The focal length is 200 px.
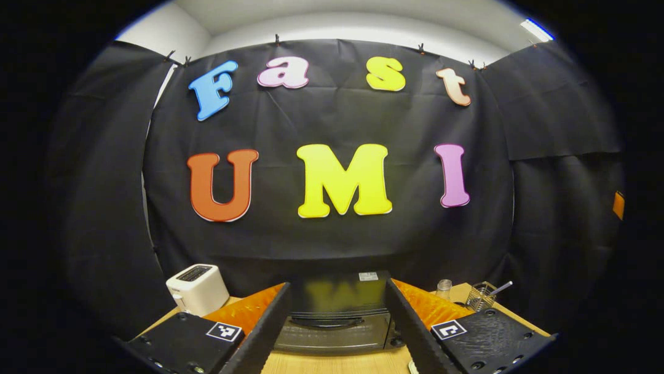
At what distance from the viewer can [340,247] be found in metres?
0.65

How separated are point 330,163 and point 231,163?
370mm

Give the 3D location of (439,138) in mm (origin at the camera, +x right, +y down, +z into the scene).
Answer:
(445, -237, 714)

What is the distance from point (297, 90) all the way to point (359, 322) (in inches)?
34.60

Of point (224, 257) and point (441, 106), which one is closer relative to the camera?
point (224, 257)

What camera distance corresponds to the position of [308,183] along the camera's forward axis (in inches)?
26.74

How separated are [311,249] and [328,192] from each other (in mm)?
233

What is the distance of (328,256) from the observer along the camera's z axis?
2.106ft

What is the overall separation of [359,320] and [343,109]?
2.590ft

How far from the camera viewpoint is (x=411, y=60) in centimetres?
77.6

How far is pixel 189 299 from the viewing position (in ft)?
1.12

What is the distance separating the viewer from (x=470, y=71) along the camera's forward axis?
28.74 inches

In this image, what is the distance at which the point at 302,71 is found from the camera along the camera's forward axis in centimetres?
73.0

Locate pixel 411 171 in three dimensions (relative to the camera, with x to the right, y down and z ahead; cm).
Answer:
(30.0, -6.8, 69.9)

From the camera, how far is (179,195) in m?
0.61

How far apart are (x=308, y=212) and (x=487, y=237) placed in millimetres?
785

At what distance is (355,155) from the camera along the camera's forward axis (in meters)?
0.71

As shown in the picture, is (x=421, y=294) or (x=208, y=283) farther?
(x=208, y=283)

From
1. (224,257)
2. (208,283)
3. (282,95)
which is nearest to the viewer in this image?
(208,283)

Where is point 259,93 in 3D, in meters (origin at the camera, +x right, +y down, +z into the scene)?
(-0.305, -0.449, 0.697)

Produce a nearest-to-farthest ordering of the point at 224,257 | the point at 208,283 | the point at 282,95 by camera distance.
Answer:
1. the point at 208,283
2. the point at 224,257
3. the point at 282,95

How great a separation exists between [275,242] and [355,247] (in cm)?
28.0
